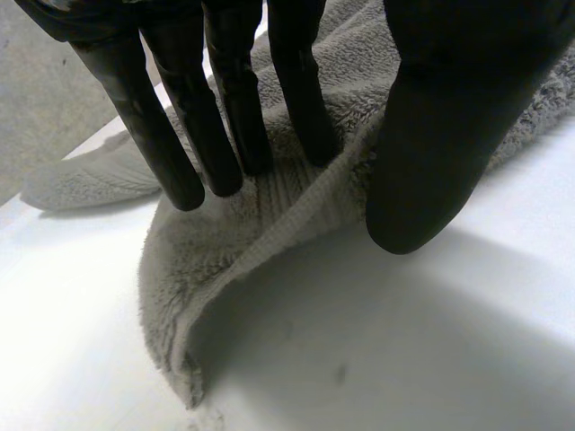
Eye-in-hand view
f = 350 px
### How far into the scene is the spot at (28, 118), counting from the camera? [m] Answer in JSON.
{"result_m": 0.509}

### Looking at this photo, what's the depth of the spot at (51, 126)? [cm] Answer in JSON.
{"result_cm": 52.6}

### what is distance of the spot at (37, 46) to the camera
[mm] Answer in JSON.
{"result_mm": 489}

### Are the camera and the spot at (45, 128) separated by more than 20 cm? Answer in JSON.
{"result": true}

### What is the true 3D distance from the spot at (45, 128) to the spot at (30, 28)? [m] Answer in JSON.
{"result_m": 0.134}

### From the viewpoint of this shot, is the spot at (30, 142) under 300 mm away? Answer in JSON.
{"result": false}

